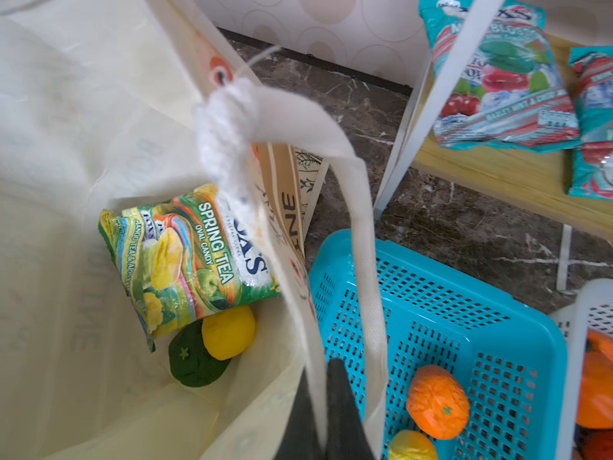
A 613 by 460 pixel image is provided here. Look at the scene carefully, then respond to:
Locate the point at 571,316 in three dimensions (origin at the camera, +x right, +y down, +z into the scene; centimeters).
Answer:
(28.0, 8.6, 25.0)

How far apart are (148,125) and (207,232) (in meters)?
0.105

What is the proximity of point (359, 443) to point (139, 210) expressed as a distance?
25.8cm

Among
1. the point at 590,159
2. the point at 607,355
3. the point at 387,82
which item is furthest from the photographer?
the point at 387,82

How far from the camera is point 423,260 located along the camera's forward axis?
262mm

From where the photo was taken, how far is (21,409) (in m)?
0.200

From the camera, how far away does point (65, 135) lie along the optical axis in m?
0.227

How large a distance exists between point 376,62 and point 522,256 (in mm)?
391

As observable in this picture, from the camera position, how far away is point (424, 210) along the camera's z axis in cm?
38.8

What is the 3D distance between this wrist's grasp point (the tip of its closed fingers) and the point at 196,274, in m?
0.174

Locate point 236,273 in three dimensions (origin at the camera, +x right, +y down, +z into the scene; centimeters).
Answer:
(-6.0, 3.5, 22.8)

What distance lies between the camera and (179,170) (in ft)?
0.898

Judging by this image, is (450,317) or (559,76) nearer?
(559,76)

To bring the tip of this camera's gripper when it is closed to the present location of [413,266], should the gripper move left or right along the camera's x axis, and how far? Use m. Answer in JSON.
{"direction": "right", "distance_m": 0.107}

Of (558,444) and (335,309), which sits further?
(335,309)

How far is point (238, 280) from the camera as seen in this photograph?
225mm

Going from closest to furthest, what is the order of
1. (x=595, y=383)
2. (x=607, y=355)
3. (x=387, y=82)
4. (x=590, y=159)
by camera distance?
1. (x=590, y=159)
2. (x=595, y=383)
3. (x=607, y=355)
4. (x=387, y=82)

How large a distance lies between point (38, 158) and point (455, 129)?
13.70 inches

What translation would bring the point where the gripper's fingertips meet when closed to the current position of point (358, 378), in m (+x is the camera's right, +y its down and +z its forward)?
(0.063, 0.130, 0.234)

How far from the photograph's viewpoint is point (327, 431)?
0.066 metres

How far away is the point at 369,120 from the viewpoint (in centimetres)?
43.3

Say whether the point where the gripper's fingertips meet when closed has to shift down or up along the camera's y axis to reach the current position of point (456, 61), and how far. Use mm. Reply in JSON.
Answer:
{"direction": "up", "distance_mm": 137}

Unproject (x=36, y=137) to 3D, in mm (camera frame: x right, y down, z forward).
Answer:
(-211, -68, 217)

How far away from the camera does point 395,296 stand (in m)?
0.337

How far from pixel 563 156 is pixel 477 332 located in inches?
8.16

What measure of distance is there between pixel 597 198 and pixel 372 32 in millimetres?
382

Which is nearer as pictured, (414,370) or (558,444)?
(558,444)
